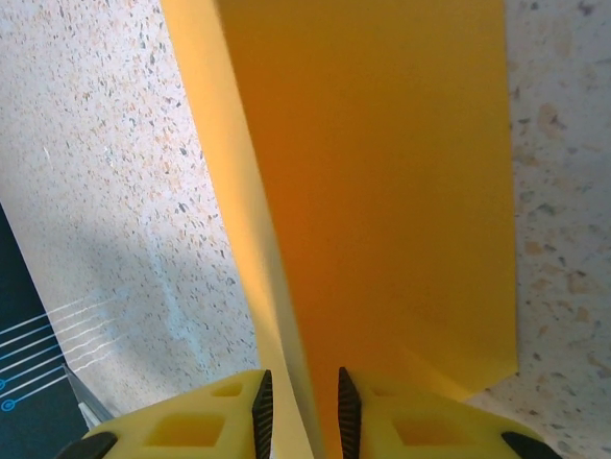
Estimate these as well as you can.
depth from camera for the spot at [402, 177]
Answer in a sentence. The spot at [402, 177] appears at a camera distance of 7.5 cm.
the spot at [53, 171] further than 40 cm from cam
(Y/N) N.
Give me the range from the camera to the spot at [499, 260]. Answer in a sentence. Seen from the camera, the spot at [499, 260] lies at a depth of 8.1 cm.
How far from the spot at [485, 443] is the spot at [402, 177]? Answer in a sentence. Taking depth into account, the spot at [402, 177] and the spot at [485, 443] are 4.5 cm apart.
